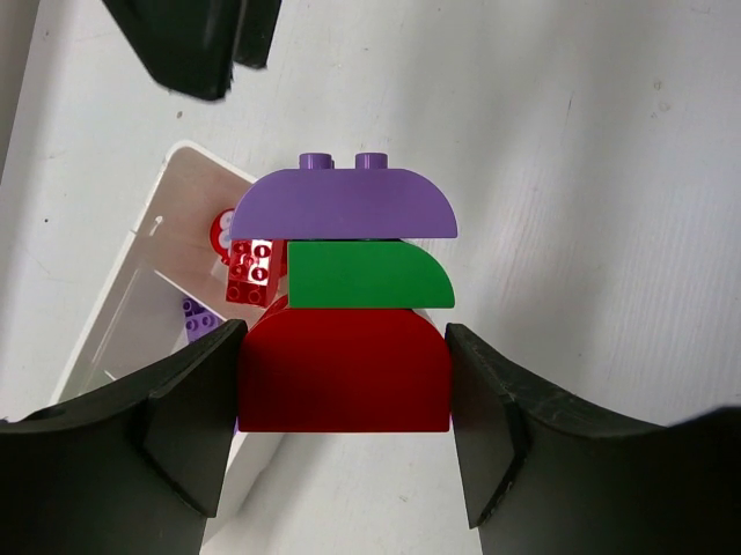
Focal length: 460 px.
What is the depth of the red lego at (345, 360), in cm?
14.0
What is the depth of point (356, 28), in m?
0.361
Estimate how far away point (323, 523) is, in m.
0.349
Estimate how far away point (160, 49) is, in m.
0.074
